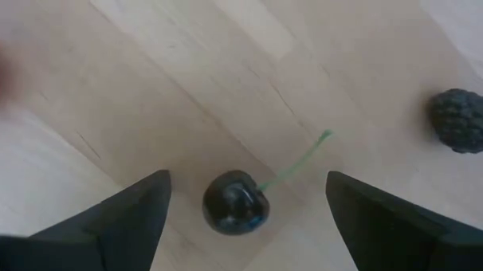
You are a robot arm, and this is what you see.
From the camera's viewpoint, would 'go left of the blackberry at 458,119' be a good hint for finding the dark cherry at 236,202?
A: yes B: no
A
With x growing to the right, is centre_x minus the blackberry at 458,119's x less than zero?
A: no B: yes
B
